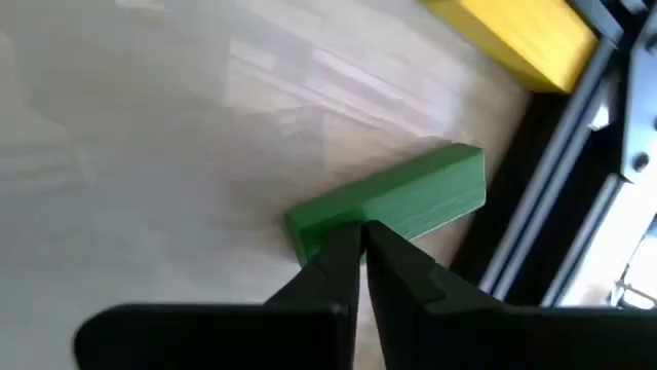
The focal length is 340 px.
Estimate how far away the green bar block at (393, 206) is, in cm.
12.1
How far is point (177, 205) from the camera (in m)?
0.10
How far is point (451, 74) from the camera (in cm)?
11.9
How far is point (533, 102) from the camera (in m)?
0.14
